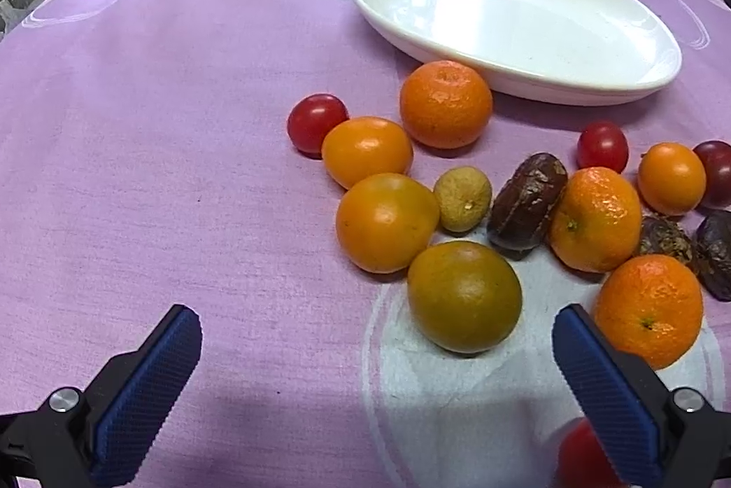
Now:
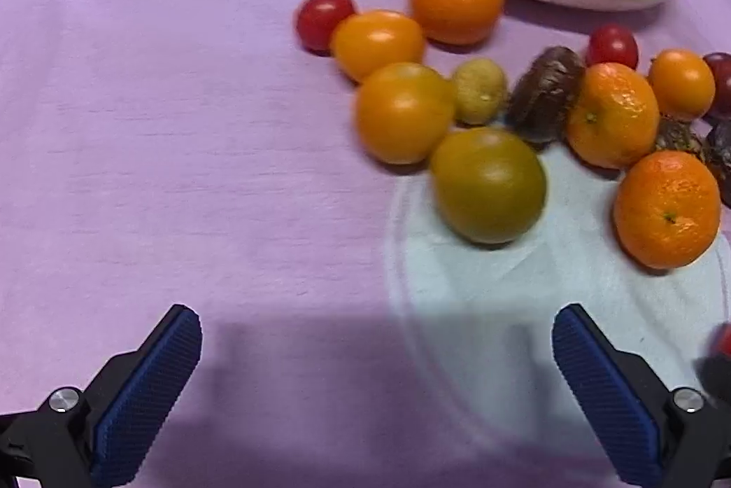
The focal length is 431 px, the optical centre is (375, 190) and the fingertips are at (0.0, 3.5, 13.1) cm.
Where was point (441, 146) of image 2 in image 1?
[419, 258]
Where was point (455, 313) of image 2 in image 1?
[426, 418]
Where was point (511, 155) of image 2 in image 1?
[485, 271]
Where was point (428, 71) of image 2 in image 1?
[411, 182]
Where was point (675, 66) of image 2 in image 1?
[664, 161]
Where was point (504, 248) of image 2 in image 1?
[479, 357]
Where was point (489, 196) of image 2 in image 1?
[461, 311]
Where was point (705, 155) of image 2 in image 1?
[692, 252]
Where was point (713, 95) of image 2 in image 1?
[704, 187]
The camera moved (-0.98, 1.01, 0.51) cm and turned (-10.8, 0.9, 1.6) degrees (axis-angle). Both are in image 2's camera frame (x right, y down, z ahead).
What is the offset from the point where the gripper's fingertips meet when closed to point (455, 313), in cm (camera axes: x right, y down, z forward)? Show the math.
In image 1: (426, 418)
Lens distortion: large, but it mostly cancels out here
Without the rotation = (426, 418) rotated by (10.8, -0.9, -1.6) degrees = (420, 321)
Shift in x = 420 − 455 = -35 px
Pixels from centre = 420 − 375 = 45 px
Depth = (focal length × move right − pixels from centre × move ahead) ÷ shift = (431 × (-0.98) − 45 × 0.51) ÷ (-35) = (-422.38 − 22.95) ÷ (-35) = -445.33 ÷ (-35) = 12.7 cm
Right of the camera ≈ 2.5 cm
Down from the camera ≈ 3.8 cm
Offset = (right, down, depth) − fingertips = (2.5, 3.8, 12.7) − (0.0, 3.5, 13.1) = (2.5, 0.3, -0.4) cm
Is that point where the fingertips would close? maybe
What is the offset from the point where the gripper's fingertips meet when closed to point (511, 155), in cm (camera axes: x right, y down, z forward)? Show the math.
In image 1: (485, 271)
Lens distortion: small
Without the rotation = (485, 271) rotated by (10.8, -0.9, -1.6) degrees = (477, 186)
Shift in x = 477 − 511 = -34 px
Pixels from centre = 477 − 375 = 102 px
Depth = (focal length × move right − pixels from centre × move ahead) ÷ shift = (431 × (-0.98) − 102 × 0.51) ÷ (-34) = (-422.38 − 52.02) ÷ (-34) = -474.4 ÷ (-34) = 14.0 cm
Right of the camera ≈ 4.6 cm
Down from the camera ≈ -1.2 cm
Offset = (right, down, depth) − fingertips = (4.6, -1.2, 14.0) − (0.0, 3.5, 13.1) = (4.6, -4.7, 0.9) cm
Is that point where the fingertips would close? no
